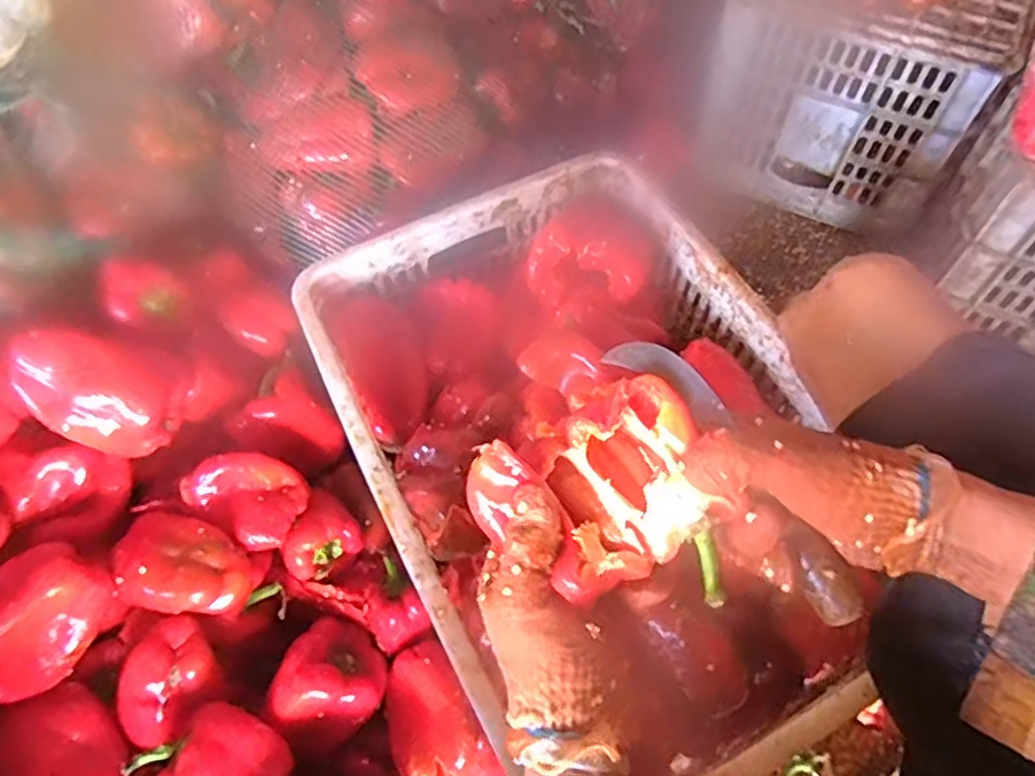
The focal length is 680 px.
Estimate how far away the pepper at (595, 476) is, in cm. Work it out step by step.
Edges: (484, 535), (712, 535)
Actual size ≈ 11.7 cm
Apparent size = 712 − 484 = 228 px
Distance from the camera = focal length × actual size ÷ apparent size = 680 × 11.7 ÷ 228 = 34.9 cm
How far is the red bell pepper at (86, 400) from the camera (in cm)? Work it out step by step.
Edges: (0, 358), (170, 422)
Actual size ≈ 16.7 cm
Apparent size = √((170 − 0)² + (422 − 358)²) = 182 px
Distance from the camera = focal length × actual size ÷ apparent size = 680 × 16.7 ÷ 182 = 62.4 cm
